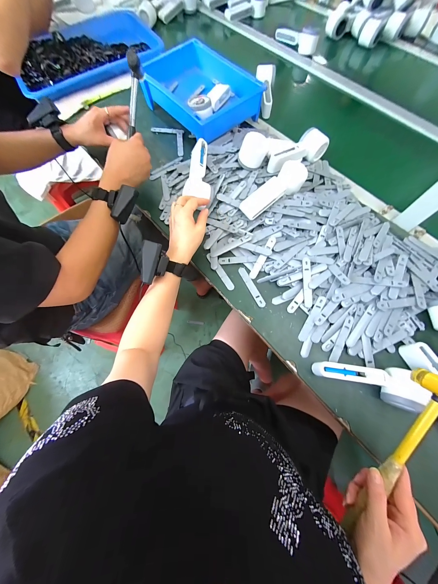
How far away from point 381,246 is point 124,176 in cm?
55.3

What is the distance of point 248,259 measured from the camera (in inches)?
17.09

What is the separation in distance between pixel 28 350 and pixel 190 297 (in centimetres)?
91.7

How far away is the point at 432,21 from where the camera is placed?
759mm

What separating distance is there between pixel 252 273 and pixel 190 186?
0.799 feet

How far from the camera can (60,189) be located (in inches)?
40.43

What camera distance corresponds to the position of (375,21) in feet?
2.29

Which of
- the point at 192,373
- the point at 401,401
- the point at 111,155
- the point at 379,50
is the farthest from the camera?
the point at 379,50

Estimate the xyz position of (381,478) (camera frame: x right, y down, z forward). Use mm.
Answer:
(221, 253, 275)

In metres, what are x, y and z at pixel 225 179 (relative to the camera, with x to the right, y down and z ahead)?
(0.016, -0.269, 0.484)

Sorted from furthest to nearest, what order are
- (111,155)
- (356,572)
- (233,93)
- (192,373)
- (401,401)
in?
(233,93), (192,373), (111,155), (401,401), (356,572)

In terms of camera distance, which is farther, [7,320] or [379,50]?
[379,50]

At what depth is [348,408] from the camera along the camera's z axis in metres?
0.34

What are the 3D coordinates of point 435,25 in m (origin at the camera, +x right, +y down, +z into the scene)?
(0.811, -0.999, 0.758)

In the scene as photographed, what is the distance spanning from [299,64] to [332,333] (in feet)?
3.23

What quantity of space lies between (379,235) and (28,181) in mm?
1388

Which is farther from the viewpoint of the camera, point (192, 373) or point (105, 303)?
point (105, 303)

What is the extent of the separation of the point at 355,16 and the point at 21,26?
1.10 m

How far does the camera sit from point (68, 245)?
1.195 feet

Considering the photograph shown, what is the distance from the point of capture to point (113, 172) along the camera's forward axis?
41.5cm

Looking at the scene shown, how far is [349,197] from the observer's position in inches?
18.88

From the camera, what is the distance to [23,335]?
1.569ft

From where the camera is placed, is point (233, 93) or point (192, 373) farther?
point (233, 93)
